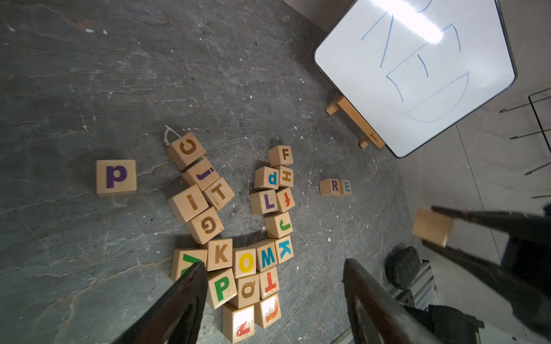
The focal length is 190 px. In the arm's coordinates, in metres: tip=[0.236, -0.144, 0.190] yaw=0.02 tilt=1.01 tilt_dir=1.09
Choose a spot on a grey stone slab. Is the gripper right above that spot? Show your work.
Grey stone slab: at (207, 67)
Where the gripper would land: (190, 257)
Error right in the image ≈ -0.006 m, ignoring height (the point only appears right of the landing spot because of the viewpoint)
Error up in the image ≈ 0.259 m
Image right, in the arm's axes = (cos(yaw), sin(yaw)) = (cos(0.02), sin(0.02)) = (1.000, 0.020)
Image up, in the arm's axes = (-sin(yaw), cos(yaw)) = (-0.020, 1.000)
Move = error right × image right + error up × image up = -0.006 × (1.000, 0.020) + 0.259 × (-0.020, 1.000) = (-0.011, 0.259) m
Goal = tip + move = (0.236, -0.144) + (-0.011, 0.259) = (0.225, 0.115) m
Distance to move = √((-0.011)² + 0.259²) = 0.259 m
Lined up (within 0.02 m)? 0.259 ≥ 0.02, so no
